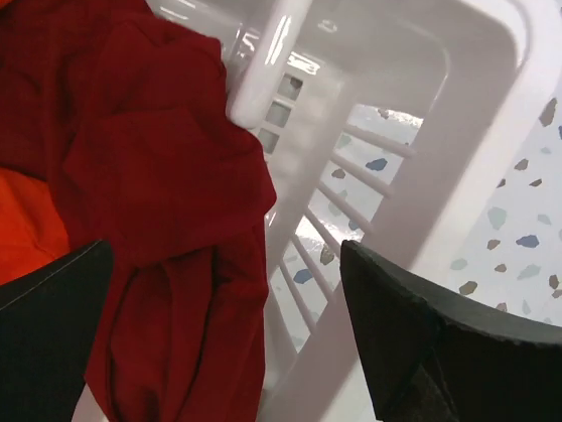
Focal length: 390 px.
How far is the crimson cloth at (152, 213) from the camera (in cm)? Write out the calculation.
Actual size ≈ 24.0 cm
Edge pixels: (14, 1), (261, 381)
Size in pixels = √((261 − 14)² + (381 − 1)²) = 453 px
Distance from the camera = focal length × actual size / size in pixels = 390 × 24.0 / 453 = 20.7 cm
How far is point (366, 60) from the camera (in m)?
0.237
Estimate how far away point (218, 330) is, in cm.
19.7
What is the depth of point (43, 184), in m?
0.235
